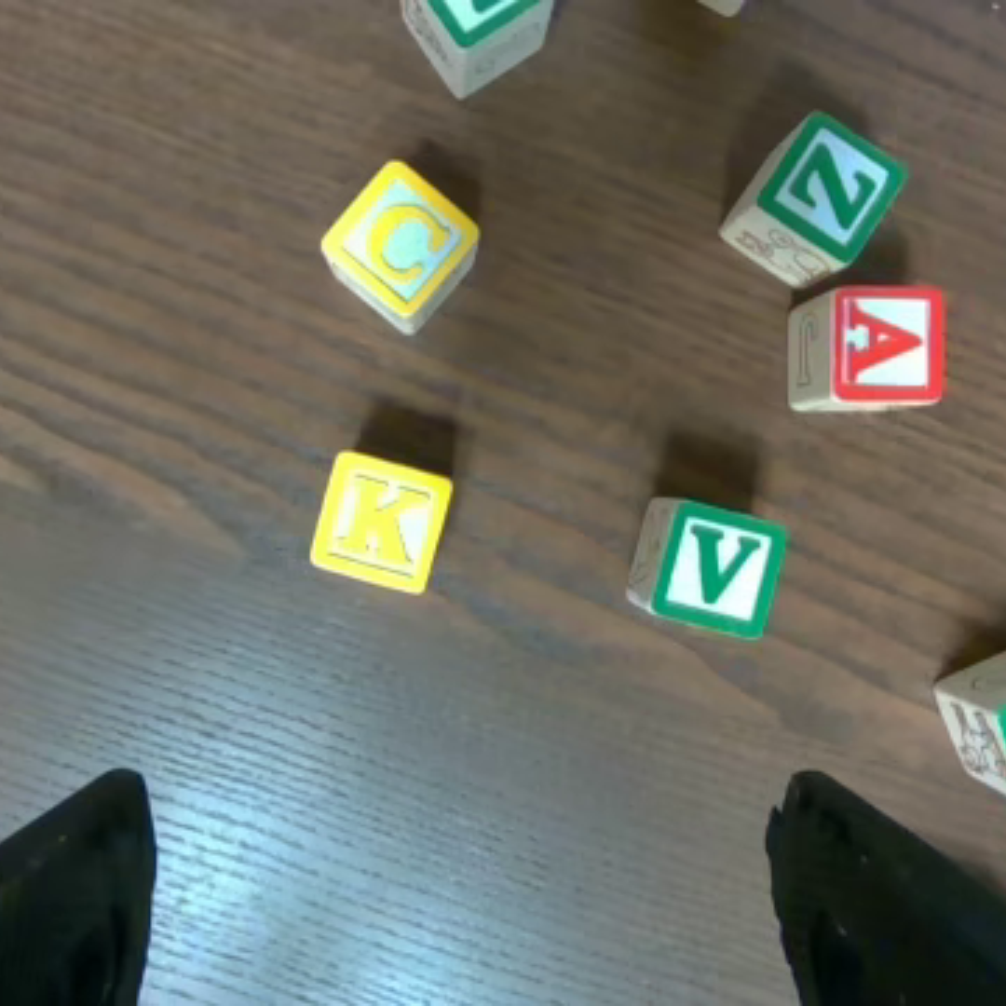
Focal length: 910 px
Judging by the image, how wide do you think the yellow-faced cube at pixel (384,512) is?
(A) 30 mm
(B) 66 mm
(A) 30 mm

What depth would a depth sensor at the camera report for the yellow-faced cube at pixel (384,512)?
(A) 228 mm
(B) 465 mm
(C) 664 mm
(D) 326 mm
(A) 228 mm

